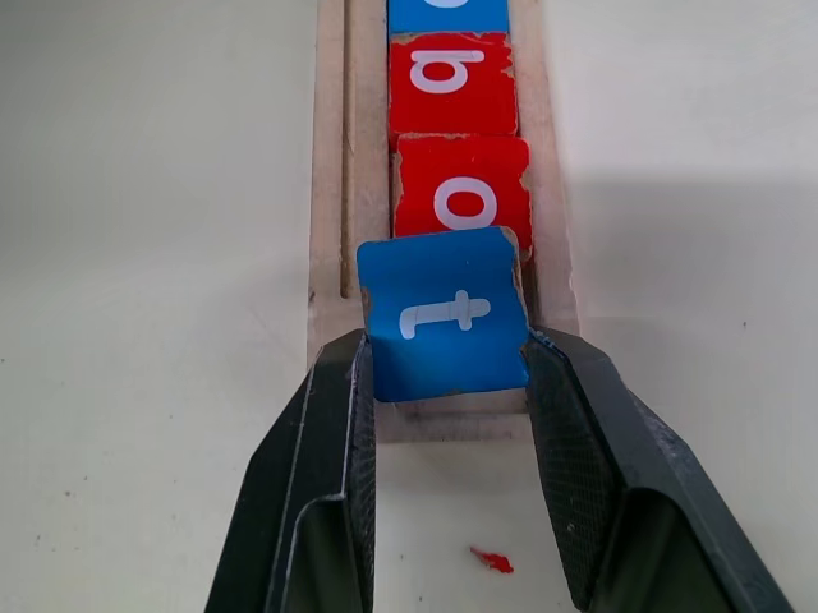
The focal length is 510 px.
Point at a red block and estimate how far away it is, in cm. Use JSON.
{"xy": [462, 181], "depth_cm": 11.1}
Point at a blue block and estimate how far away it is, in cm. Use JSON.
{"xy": [447, 322], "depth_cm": 9.5}
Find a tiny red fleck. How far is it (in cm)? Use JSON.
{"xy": [499, 562], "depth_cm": 9.8}
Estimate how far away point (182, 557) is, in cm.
10.1
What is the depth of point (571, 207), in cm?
12.5
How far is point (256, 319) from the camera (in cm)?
11.4
